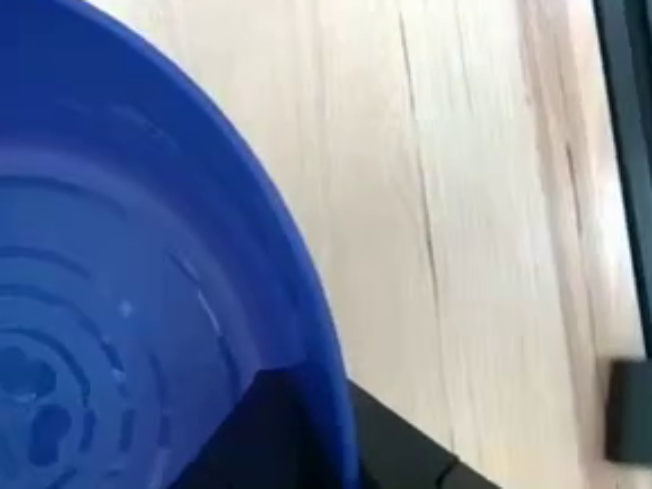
Prompt: Work out how far point (x=580, y=143) is from the camera's viewpoint.
Response: About 18.6 cm from the camera.

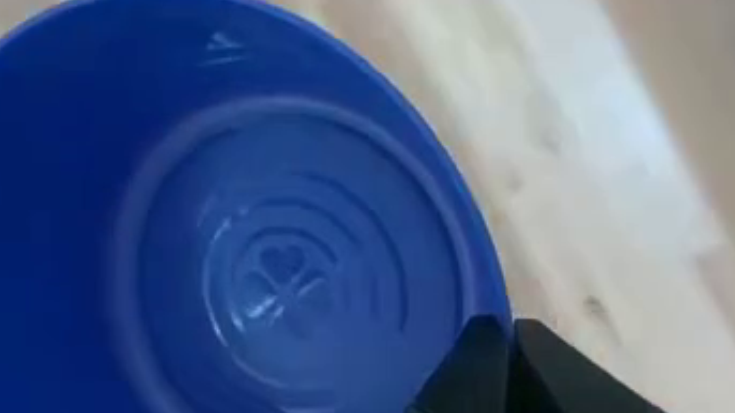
Prompt: Work out how far point (x=564, y=114) is from the camera's viewpoint.
Response: About 34.5 cm from the camera.

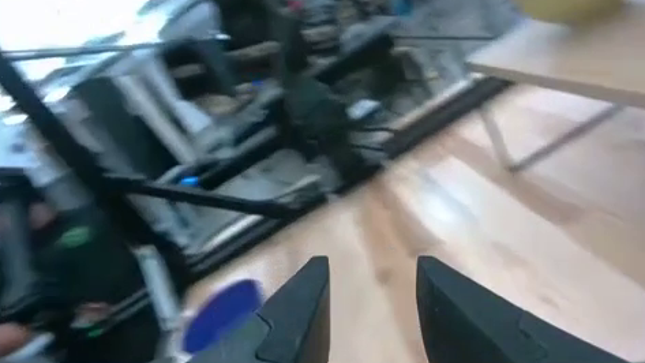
Prompt: Work out how far point (x=48, y=127) is from the camera's viewpoint.
Response: About 70.1 cm from the camera.

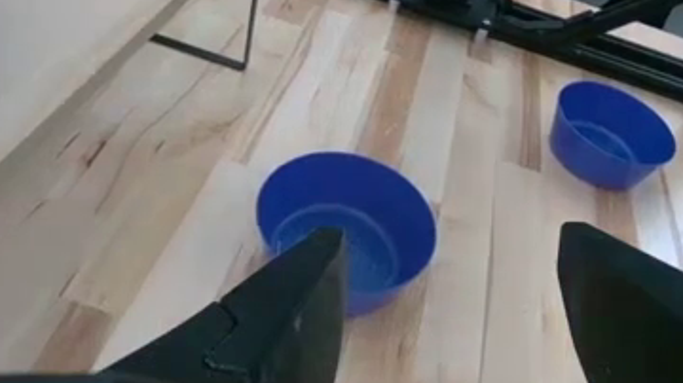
Prompt: Work out how far point (x=547, y=249) is from the camera's viewpoint.
Response: About 49.7 cm from the camera.

